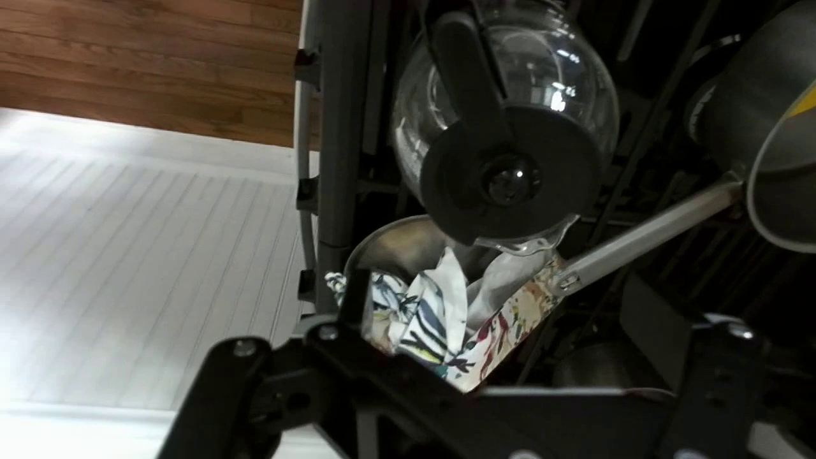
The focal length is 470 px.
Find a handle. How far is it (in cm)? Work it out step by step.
Pixel: (619, 250)
Opposite edges: (550, 288), (742, 182)
Size in the image = √((742 - 550)² + (288 - 182)²) = 219 px
Physical size ≈ 16.1 cm
Depth = focal length × physical size / size in the image = 470 × 16.1 / 219 = 34.6 cm
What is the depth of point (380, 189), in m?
0.455
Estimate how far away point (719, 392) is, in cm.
8.6
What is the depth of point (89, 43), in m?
1.293
